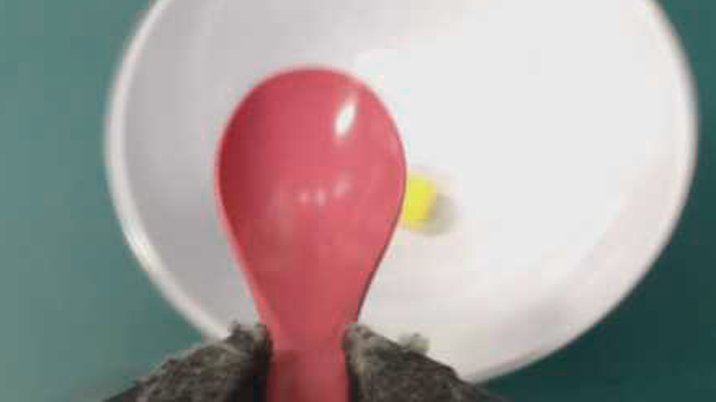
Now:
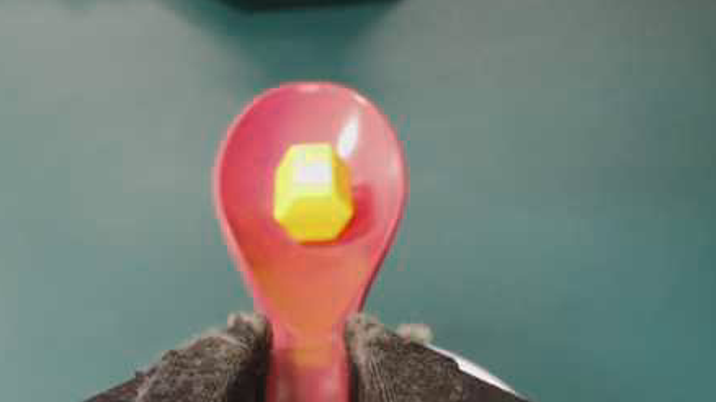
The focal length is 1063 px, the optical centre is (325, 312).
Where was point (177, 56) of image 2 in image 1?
out of view
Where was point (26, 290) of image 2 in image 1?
out of view
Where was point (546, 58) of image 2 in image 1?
out of view
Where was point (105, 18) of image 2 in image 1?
out of view
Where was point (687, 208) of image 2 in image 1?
out of view
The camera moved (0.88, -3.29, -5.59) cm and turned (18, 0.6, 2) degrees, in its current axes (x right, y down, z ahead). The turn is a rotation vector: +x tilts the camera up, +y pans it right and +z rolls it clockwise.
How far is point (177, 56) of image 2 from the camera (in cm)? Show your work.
In image 1: out of view, so can't triangulate
Depth by eye ~ 60.9 cm
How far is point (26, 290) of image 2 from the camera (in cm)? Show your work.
In image 1: out of view, so can't triangulate
Depth by eye ~ 50.2 cm
